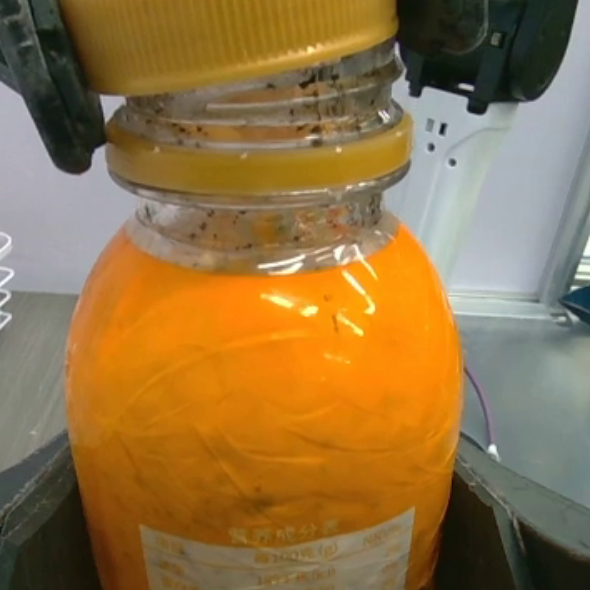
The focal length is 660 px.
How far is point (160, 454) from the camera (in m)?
0.083
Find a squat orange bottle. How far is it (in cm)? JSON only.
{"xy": [265, 380], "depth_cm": 7.8}
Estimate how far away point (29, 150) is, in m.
0.771
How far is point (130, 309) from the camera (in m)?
0.084
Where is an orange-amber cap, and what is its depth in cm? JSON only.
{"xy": [162, 17], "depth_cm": 6.8}
